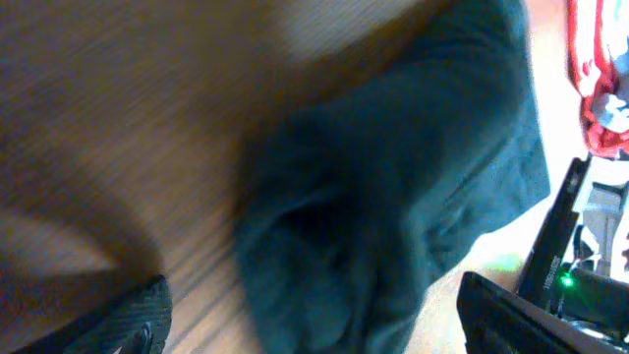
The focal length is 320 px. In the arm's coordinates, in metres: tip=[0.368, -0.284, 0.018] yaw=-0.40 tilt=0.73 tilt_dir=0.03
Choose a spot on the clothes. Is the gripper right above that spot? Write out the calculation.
Clothes: at (394, 197)
Spot straight below the gripper: (262, 257)
Gap right in the picture ≈ 0.042 m
Gap up in the picture ≈ 0.022 m
Picture right, in the arm's axes = (cos(yaw), sin(yaw)) = (cos(-0.40), sin(-0.40)) = (0.921, -0.389)
Picture up, in the arm's axes = (-sin(yaw), cos(yaw)) = (0.389, 0.921)
Move = gap right · picture right + gap up · picture up = 0.042 · (0.921, -0.389) + 0.022 · (0.389, 0.921) = (0.047, 0.004) m
New position = tip + move = (0.368, -0.284) + (0.047, 0.004) = (0.415, -0.280) m
Length of the move = √(0.047² + 0.004²) = 0.047 m
Lined up (within 0.02 m)? 0.047 ≥ 0.02, so no
